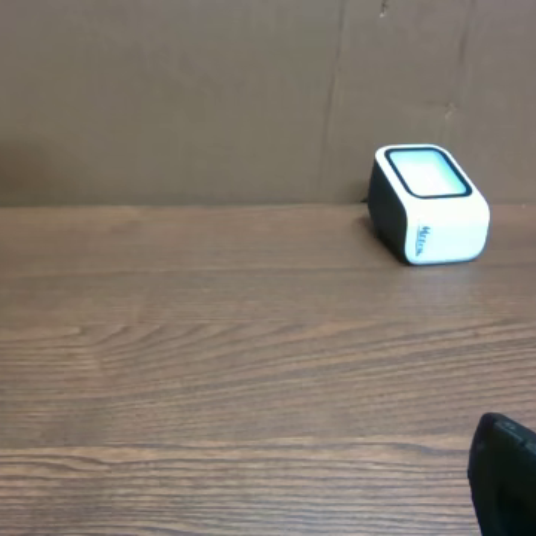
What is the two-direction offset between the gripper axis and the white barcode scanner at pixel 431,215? 0.212 m right / 0.084 m down
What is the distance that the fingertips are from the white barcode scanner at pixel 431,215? 0.431 m
